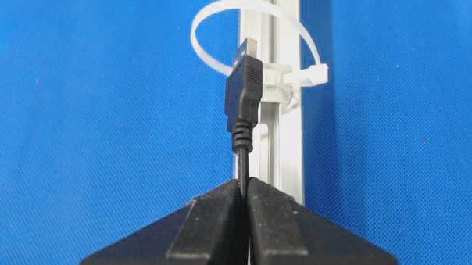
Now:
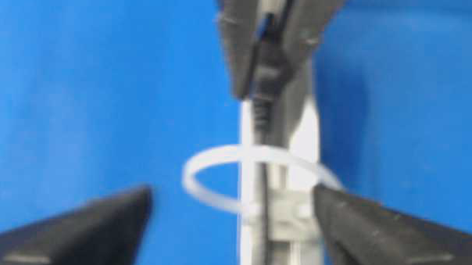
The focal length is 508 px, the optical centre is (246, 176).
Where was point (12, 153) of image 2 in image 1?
[44, 51]
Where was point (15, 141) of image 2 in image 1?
[46, 41]
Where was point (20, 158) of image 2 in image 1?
[51, 54]
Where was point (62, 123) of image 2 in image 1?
[86, 29]
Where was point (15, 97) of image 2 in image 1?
[45, 8]
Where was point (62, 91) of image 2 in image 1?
[85, 4]
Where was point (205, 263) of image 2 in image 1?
[207, 136]
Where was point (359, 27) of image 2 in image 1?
out of view
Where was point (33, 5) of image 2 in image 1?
out of view
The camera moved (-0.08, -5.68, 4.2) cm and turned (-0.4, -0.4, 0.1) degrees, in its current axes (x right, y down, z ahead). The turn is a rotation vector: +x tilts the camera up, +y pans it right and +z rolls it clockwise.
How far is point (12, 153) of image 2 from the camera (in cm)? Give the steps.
In image 1: (44, 51)
Lens distortion: small
Corrected for the turn = (44, 51) rotated by (0.4, 0.4, -0.1) degrees = (48, 48)
Disparity in y = 48 - 153 = -105 px
Pixels from centre = 48 - 176 = -128 px
Depth = (focal length * move down - pixels from centre * move ahead) / disparity = (508 * (-5.68) - (-128) * 4.2) / (-105) = (-2885.44 - (-537.6)) / (-105) = -2347.84 / (-105) = 22.4 cm
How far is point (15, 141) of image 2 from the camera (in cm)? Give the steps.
In image 1: (46, 41)
Lens distortion: small
Corrected for the turn = (46, 41) rotated by (0.4, 0.4, -0.1) degrees = (49, 38)
Disparity in y = 38 - 141 = -103 px
Pixels from centre = 38 - 176 = -138 px
Depth = (focal length * move down - pixels from centre * move ahead) / disparity = (508 * (-5.68) - (-138) * 4.2) / (-103) = (-2885.44 - (-579.6)) / (-103) = -2305.84 / (-103) = 22.4 cm
